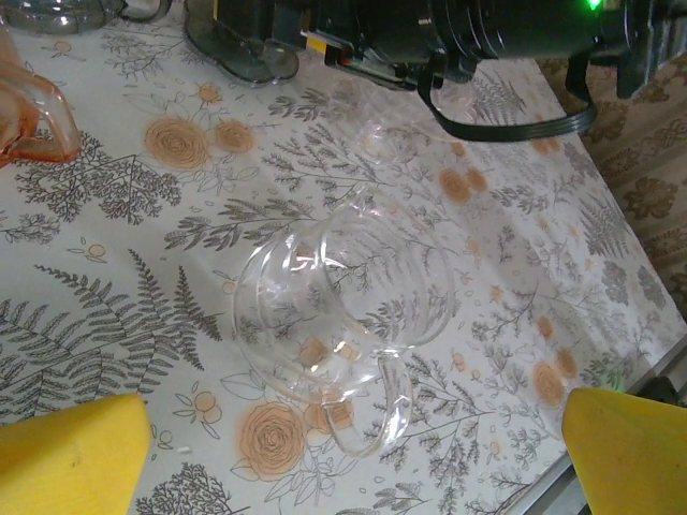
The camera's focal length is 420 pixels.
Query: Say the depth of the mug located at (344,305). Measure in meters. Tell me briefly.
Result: Depth: 0.293 m.
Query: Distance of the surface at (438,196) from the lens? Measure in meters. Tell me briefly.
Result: Depth: 0.397 m.
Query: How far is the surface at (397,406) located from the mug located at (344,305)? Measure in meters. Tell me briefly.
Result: Looks like 0.076 m.
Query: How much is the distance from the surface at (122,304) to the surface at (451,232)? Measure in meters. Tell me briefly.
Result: Close to 0.276 m.
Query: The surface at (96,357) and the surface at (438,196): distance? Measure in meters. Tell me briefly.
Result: Looks like 0.304 m.
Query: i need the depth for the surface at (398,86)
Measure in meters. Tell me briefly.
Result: It's 0.232 m away.
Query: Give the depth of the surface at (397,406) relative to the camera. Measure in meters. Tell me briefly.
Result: Roughly 0.275 m.
